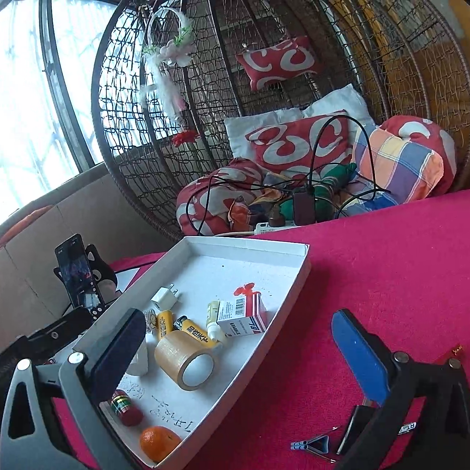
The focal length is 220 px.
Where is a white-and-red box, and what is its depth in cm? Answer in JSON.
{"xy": [241, 317], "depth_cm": 22.3}
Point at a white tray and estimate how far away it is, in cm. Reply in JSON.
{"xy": [205, 268], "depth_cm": 38.1}
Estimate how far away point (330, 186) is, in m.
0.507
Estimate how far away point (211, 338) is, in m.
0.231
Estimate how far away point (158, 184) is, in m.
0.600
